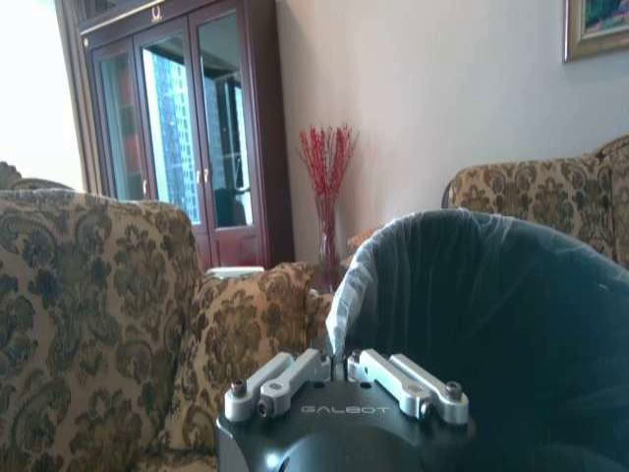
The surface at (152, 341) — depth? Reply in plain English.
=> Depth: 3.0 feet.
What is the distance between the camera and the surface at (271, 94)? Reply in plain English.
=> Depth: 7.4 feet.
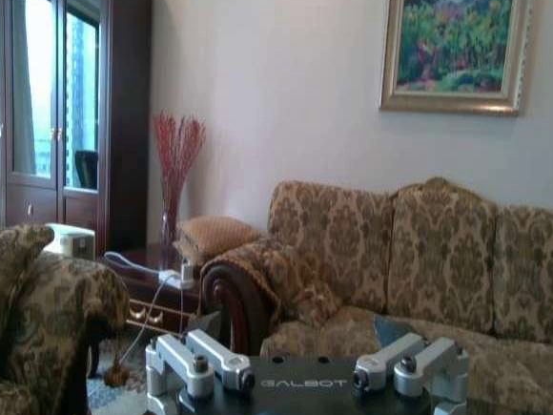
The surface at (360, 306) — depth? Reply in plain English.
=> Depth: 5.6 feet.
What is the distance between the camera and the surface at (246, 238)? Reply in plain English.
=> Depth: 6.3 feet.
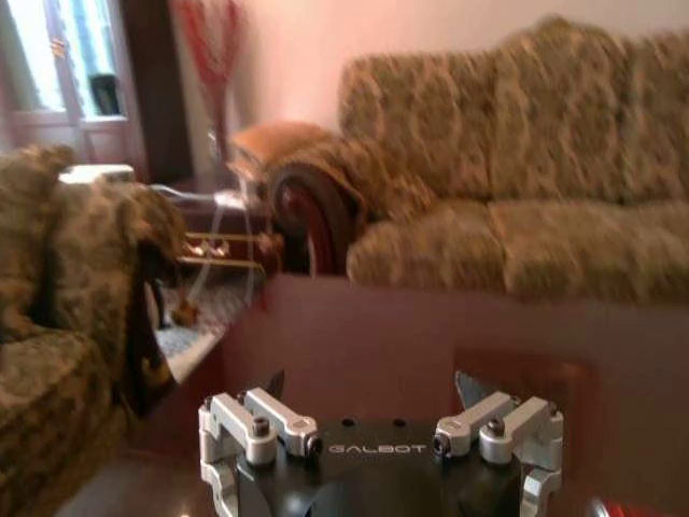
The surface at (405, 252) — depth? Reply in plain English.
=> Depth: 3.9 feet.
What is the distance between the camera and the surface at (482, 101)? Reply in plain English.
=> Depth: 5.2 feet.
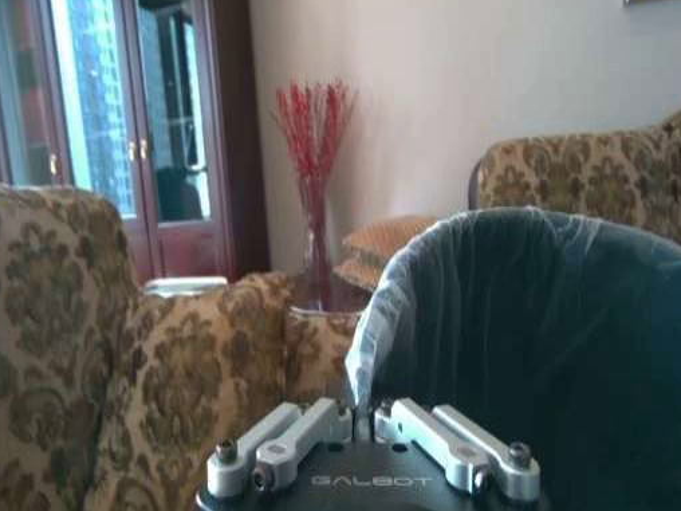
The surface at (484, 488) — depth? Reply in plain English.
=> Depth: 0.4 feet.
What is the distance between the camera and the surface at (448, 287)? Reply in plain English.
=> Depth: 0.8 feet.
